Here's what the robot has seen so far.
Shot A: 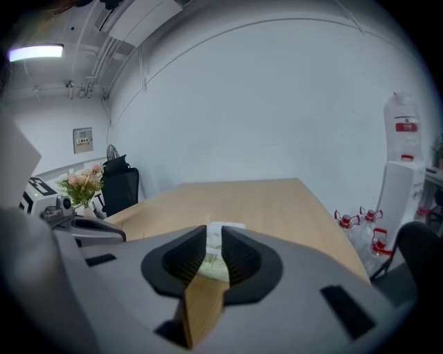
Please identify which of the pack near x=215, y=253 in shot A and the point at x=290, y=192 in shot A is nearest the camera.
The pack near x=215, y=253 in shot A.

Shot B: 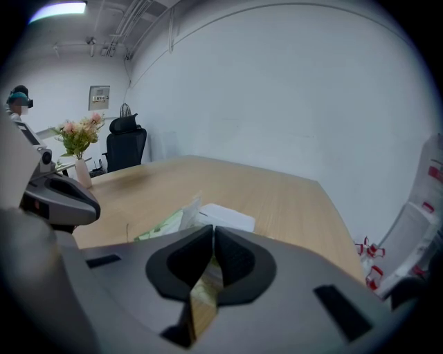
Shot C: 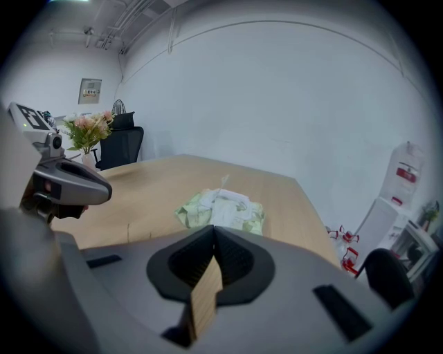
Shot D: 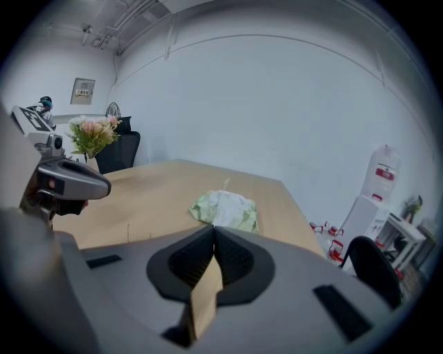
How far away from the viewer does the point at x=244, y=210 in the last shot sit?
Around 9.9 inches.

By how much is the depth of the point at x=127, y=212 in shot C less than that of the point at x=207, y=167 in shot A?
25.3 inches.

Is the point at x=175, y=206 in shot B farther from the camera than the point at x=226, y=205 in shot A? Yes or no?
No.

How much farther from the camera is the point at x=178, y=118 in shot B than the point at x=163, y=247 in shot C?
33.8 inches.

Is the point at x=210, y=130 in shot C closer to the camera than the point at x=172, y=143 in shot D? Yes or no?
Yes.

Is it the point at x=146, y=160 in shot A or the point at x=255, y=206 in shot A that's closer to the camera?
The point at x=255, y=206 in shot A.

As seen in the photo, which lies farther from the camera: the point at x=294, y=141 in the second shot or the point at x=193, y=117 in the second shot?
The point at x=193, y=117 in the second shot.

